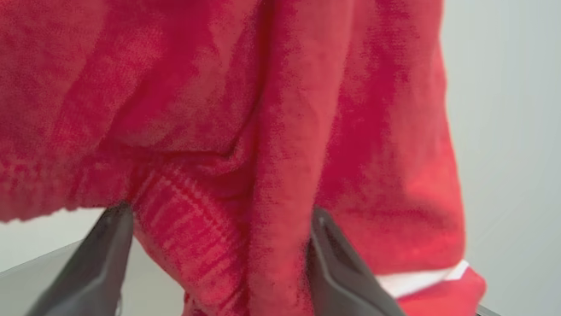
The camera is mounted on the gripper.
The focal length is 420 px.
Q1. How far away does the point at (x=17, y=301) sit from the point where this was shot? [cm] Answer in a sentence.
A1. The image puts the point at (x=17, y=301) at a depth of 70.6 centimeters.

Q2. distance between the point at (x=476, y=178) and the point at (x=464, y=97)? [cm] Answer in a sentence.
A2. The point at (x=476, y=178) and the point at (x=464, y=97) sit about 13.3 centimeters from each other.

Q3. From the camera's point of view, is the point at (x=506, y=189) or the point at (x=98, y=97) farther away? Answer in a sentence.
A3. Comparing the point at (x=98, y=97) with the point at (x=506, y=189), the object at greater depth is the point at (x=506, y=189).

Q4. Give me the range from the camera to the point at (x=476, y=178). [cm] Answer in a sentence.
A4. The distance from the camera to the point at (x=476, y=178) is 74.4 centimeters.

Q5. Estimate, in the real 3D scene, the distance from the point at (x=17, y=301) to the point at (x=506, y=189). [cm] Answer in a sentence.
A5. The distance from the point at (x=17, y=301) to the point at (x=506, y=189) is 87.6 centimeters.

